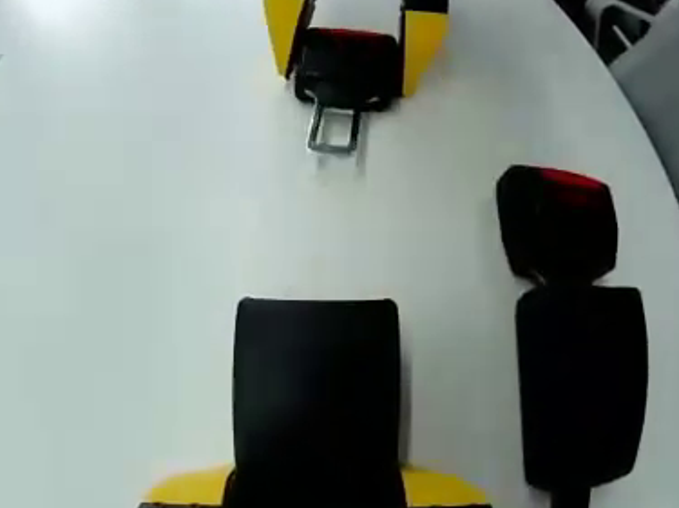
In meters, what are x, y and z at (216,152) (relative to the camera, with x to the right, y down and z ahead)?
(-0.059, -0.050, 0.176)

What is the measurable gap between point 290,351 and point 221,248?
0.069 meters

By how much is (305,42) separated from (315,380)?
6.45 inches

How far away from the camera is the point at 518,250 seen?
142 mm

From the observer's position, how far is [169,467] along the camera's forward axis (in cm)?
11.8

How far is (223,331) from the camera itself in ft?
0.463

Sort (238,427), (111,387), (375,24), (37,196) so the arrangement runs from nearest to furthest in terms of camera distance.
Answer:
(238,427) → (111,387) → (37,196) → (375,24)

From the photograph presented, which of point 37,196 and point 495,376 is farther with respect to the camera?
point 37,196

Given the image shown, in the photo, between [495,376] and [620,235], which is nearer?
[495,376]

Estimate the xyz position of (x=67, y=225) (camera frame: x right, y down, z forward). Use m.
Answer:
(-0.136, -0.017, 0.159)

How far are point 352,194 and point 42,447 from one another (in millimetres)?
183

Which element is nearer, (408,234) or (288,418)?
(288,418)

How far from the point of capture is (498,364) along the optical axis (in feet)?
0.458

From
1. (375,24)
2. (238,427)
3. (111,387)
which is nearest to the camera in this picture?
(238,427)

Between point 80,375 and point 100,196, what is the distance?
0.294 feet

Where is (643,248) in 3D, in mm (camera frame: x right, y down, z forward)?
(171, -7, 165)

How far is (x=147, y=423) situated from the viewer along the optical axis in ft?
0.409

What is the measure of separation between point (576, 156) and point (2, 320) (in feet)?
1.063

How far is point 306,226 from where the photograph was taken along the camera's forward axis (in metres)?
0.161

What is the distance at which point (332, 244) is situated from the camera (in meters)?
0.157

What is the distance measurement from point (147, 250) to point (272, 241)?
57 millimetres

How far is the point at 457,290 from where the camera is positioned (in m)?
0.151

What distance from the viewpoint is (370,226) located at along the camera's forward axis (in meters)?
0.161
